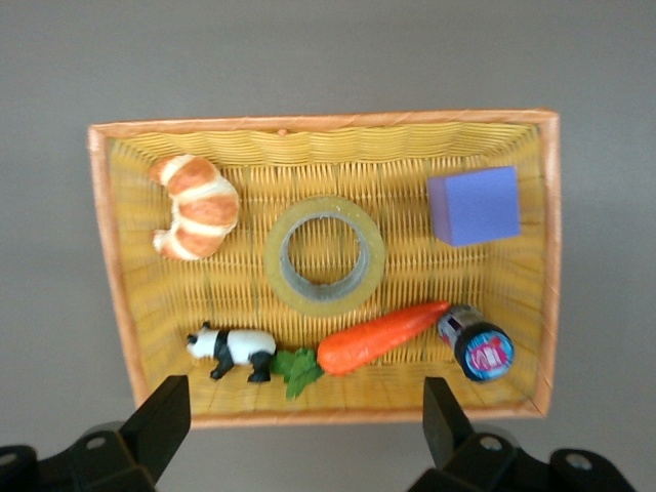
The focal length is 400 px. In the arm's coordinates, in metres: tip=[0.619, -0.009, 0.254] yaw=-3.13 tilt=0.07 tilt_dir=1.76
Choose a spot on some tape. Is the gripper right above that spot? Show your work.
Tape: at (315, 299)
Where the gripper would land: (318, 273)
Gap right in the image: about -0.002 m
Gap up in the image: about -0.015 m
Image right, in the arm's axes = (cos(yaw), sin(yaw)) = (cos(-3.13), sin(-3.13)) = (-1.000, -0.012)
Image up, in the arm's axes = (-sin(yaw), cos(yaw)) = (0.012, -1.000)
Move = gap right * image right + gap up * image up = -0.002 * (-1.000, -0.012) + (-0.015) * (0.012, -1.000) = (0.002, 0.015) m
New position = tip + move = (0.619, -0.009) + (0.002, 0.015) = (0.621, 0.006) m
Length of the move = sqrt(0.002^2 + 0.015^2) = 0.015 m
Lined up (within 0.02 m)? 0.015 < 0.02, so yes
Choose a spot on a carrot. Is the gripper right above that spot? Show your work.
Carrot: at (352, 347)
Where the gripper would land: (318, 273)
Gap right in the image: about 0.032 m
Gap up in the image: about -0.069 m
Image right, in the arm's axes = (cos(yaw), sin(yaw)) = (cos(-3.13), sin(-3.13)) = (-1.000, -0.012)
Image up, in the arm's axes = (-sin(yaw), cos(yaw)) = (0.012, -1.000)
Move = gap right * image right + gap up * image up = 0.032 * (-1.000, -0.012) + (-0.069) * (0.012, -1.000) = (-0.033, 0.069) m
New position = tip + move = (0.619, -0.009) + (-0.033, 0.069) = (0.586, 0.060) m
Length of the move = sqrt((-0.033)^2 + 0.069^2) = 0.076 m
Lined up (within 0.02 m)? 0.076 >= 0.02, so no
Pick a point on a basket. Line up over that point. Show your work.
Basket: at (374, 159)
Where the gripper would land: (318, 273)
Gap right in the image: about 0.057 m
Gap up in the image: about 0.114 m
Image right, in the arm's axes = (cos(yaw), sin(yaw)) = (cos(-3.13), sin(-3.13)) = (-1.000, -0.012)
Image up, in the arm's axes = (-sin(yaw), cos(yaw)) = (0.012, -1.000)
Move = gap right * image right + gap up * image up = 0.057 * (-1.000, -0.012) + 0.114 * (0.012, -1.000) = (-0.056, -0.115) m
New position = tip + move = (0.619, -0.009) + (-0.056, -0.115) = (0.563, -0.124) m
Length of the move = sqrt((-0.056)^2 + (-0.115)^2) = 0.128 m
Lined up already (within 0.02 m)? 0.128 >= 0.02, so no
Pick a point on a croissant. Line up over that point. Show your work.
Croissant: at (203, 197)
Where the gripper would land: (318, 273)
Gap right in the image: about -0.099 m
Gap up in the image: about 0.081 m
Image right, in the arm's axes = (cos(yaw), sin(yaw)) = (cos(-3.13), sin(-3.13)) = (-1.000, -0.012)
Image up, in the arm's axes = (-sin(yaw), cos(yaw)) = (0.012, -1.000)
Move = gap right * image right + gap up * image up = -0.099 * (-1.000, -0.012) + 0.081 * (0.012, -1.000) = (0.100, -0.080) m
New position = tip + move = (0.619, -0.009) + (0.100, -0.080) = (0.719, -0.089) m
Length of the move = sqrt(0.100^2 + (-0.080)^2) = 0.128 m
Lined up already (within 0.02 m)? 0.128 >= 0.02, so no
